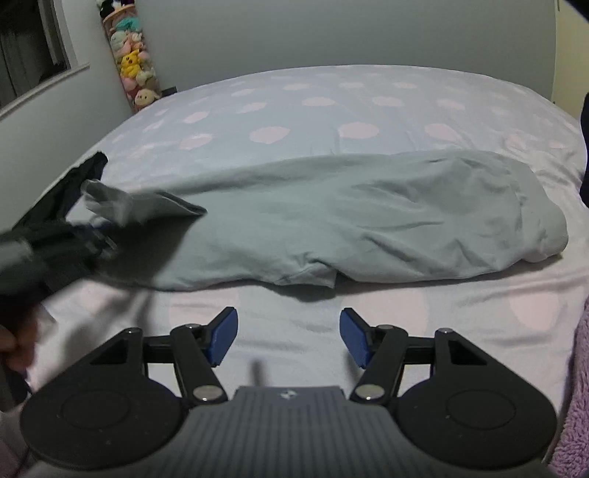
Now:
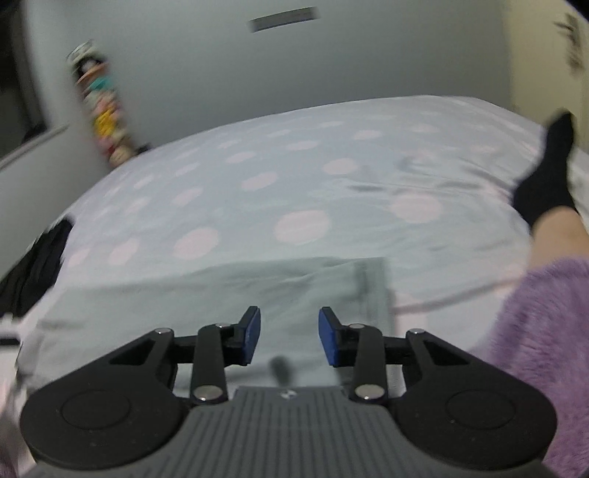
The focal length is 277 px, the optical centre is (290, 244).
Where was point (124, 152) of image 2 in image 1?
[148, 95]
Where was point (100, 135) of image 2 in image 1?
[124, 76]
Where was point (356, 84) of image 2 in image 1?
[403, 50]
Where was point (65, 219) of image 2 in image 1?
[100, 153]
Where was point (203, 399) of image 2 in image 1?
on the gripper
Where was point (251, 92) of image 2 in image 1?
[294, 42]
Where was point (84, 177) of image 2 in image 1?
[104, 119]
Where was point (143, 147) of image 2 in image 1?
[166, 91]
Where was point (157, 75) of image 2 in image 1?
[192, 18]
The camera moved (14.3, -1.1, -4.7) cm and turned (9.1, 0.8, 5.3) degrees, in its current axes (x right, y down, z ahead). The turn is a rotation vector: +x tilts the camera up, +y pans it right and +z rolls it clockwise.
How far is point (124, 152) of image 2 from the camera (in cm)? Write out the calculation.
Match in image 1: (148, 95)
Lens distortion: too large to triangulate
Estimated depth ≈ 165.6 cm
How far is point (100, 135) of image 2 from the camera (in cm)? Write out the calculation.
Match in image 1: (124, 76)
Lens distortion: too large to triangulate
Estimated depth ≈ 151.5 cm
